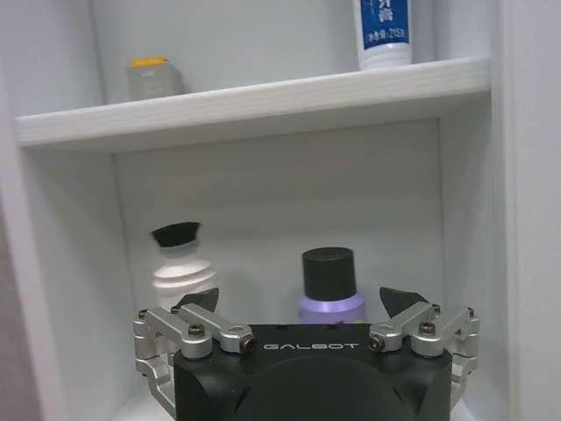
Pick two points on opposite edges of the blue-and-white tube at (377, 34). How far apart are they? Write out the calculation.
Actual size ≈ 3.2 cm
Edges: (358, 35), (409, 33)
Apparent size = √((409 − 358)² + (35 − 33)²) = 51 px
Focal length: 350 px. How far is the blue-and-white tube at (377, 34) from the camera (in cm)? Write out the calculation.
Depth = focal length × actual size ÷ apparent size = 350 × 3.2 ÷ 51 = 22.0 cm
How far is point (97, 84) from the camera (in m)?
0.276
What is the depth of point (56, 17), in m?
0.234
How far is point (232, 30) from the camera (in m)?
0.266
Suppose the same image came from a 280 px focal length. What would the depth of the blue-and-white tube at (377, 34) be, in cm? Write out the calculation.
Depth = focal length × actual size ÷ apparent size = 280 × 3.2 ÷ 51 = 17.6 cm
